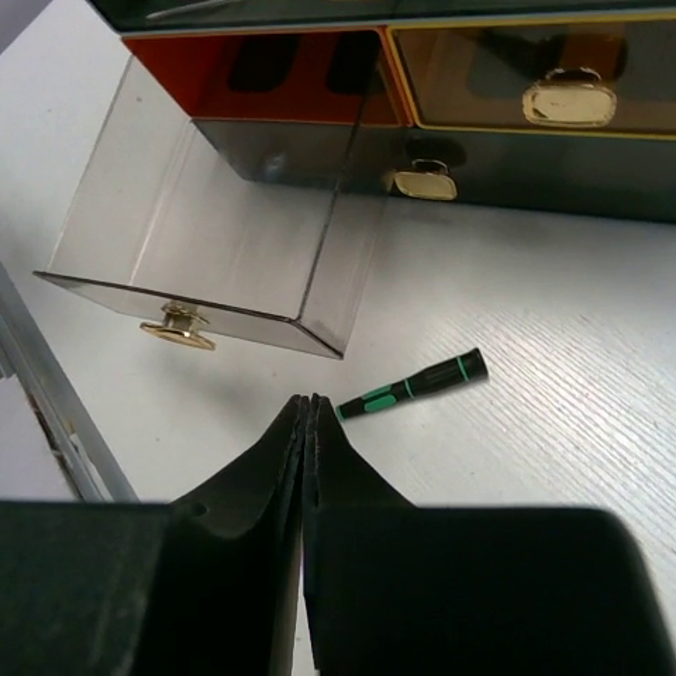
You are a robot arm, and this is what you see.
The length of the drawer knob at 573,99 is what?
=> Maybe 3.8cm.
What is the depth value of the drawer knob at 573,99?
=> It's about 24.1cm away.
